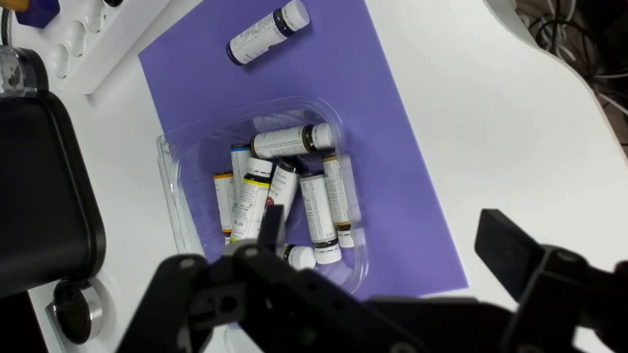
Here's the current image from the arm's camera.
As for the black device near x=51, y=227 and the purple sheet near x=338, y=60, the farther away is the black device.
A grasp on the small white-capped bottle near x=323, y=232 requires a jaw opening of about 0.021 metres.
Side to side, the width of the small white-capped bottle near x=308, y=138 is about 0.022 metres.
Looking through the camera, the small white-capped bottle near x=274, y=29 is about 0.301 metres away.
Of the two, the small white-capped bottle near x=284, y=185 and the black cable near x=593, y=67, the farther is the black cable.
